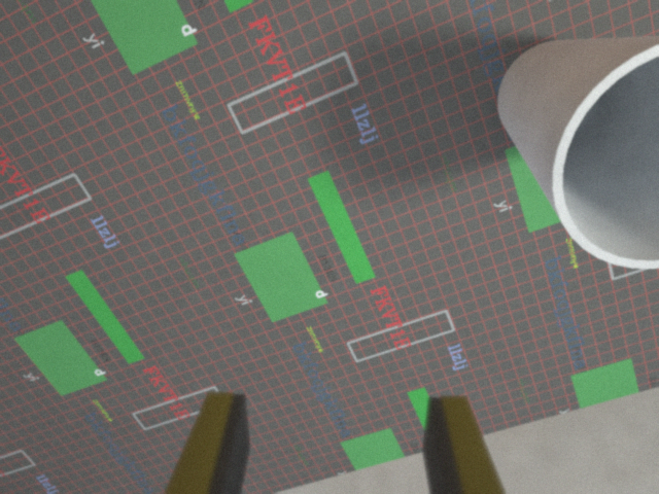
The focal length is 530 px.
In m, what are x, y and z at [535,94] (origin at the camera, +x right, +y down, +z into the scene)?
(0.078, -0.058, 0.200)

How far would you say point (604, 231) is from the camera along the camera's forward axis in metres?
0.193

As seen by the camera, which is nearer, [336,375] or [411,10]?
[411,10]

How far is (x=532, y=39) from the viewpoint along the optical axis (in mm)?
252

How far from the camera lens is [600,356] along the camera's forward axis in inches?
13.06

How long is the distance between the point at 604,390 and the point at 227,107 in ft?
0.960

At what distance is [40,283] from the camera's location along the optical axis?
32.1cm

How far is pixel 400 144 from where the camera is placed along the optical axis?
277mm

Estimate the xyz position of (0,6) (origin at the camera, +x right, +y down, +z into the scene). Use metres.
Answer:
(-0.157, -0.115, 0.253)

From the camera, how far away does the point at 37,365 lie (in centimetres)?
34.9

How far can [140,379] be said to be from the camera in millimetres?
352

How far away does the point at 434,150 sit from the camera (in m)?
0.277

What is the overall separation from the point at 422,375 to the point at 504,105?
17.8cm

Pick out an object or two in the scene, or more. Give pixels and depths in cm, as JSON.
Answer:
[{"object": "cup", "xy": [600, 144], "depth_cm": 24.7}]

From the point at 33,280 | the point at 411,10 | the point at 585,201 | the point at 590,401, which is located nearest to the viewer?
the point at 585,201

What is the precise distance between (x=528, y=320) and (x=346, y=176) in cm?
14.4

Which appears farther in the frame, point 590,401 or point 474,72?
point 590,401

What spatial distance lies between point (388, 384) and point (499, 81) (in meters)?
0.197
